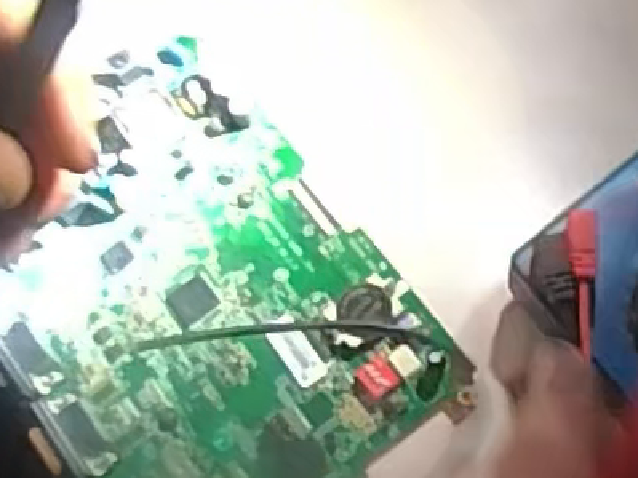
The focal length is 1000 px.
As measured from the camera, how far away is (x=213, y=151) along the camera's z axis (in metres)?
0.38

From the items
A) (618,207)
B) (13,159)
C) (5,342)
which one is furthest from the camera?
(5,342)

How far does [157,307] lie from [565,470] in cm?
20.0

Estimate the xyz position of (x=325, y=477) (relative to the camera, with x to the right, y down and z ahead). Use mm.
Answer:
(3, 77, 331)

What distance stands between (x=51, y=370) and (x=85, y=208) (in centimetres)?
5.8

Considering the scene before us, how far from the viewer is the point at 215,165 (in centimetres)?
37.5

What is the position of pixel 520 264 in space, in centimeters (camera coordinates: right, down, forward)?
(6.4, 0.8, 31.5)

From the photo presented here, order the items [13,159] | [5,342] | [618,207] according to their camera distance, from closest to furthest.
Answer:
1. [13,159]
2. [618,207]
3. [5,342]

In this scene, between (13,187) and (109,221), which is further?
(109,221)

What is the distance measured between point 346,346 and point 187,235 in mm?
72

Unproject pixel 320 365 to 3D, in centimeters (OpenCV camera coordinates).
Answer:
(0.1, 4.3, 34.3)

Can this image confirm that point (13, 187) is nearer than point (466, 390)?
Yes

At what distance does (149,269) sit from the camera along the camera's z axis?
1.203 feet

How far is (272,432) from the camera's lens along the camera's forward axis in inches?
13.34

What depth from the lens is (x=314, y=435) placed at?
33.5 cm

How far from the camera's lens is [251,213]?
1.200ft

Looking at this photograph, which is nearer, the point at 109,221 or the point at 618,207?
the point at 618,207

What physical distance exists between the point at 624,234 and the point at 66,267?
19.4cm

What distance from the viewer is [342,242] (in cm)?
35.6

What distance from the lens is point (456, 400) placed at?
0.34 m

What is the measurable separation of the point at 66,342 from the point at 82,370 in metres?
0.01

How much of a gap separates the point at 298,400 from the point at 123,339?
6.5 centimetres

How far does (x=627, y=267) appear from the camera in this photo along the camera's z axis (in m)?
0.31
